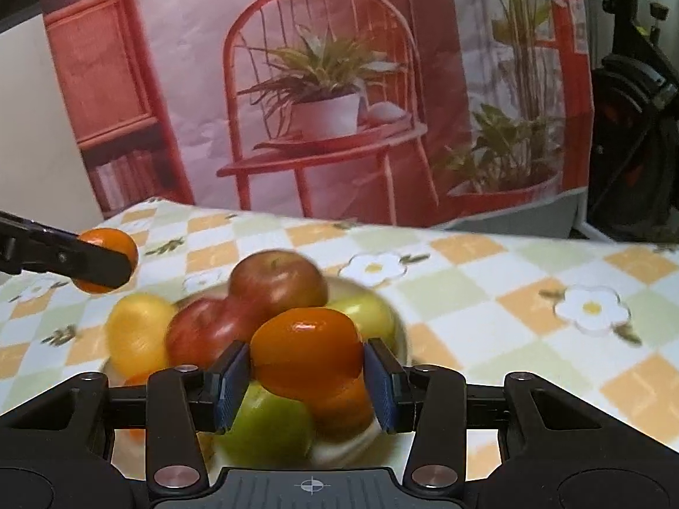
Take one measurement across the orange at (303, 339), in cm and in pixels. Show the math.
Physical size ≈ 3.2 cm
Edge pixels: (299, 307), (313, 400)
Size in the image = √((313 − 299)² + (400 − 307)²) = 94 px
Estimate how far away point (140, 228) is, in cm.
56.6
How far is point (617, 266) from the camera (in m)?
0.281
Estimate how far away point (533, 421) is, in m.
0.066
